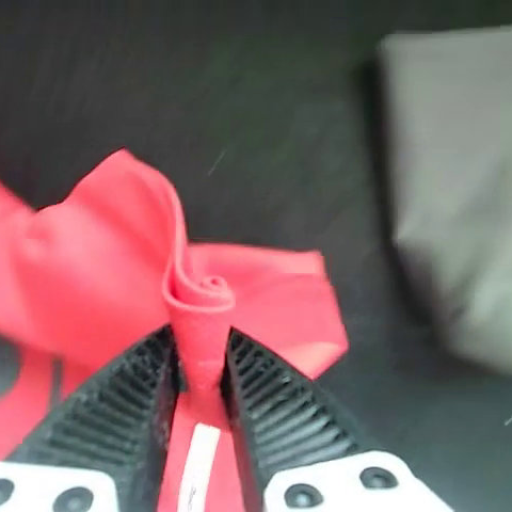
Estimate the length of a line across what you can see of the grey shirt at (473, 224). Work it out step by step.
Physical span ≈ 15.4 cm
Endpoints: (473, 30), (473, 362)
Span in the image = 362 − 30 = 332 px
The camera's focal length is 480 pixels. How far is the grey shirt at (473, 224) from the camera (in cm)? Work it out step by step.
Distance from the camera = focal length × physical span / span in the image = 480 × 15.4 / 332 = 22.3 cm
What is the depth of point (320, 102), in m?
0.239
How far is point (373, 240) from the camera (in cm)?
23.7
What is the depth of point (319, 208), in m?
0.235
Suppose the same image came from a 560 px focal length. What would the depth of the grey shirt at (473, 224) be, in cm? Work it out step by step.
Distance from the camera = focal length × physical span / span in the image = 560 × 15.4 / 332 = 26.0 cm
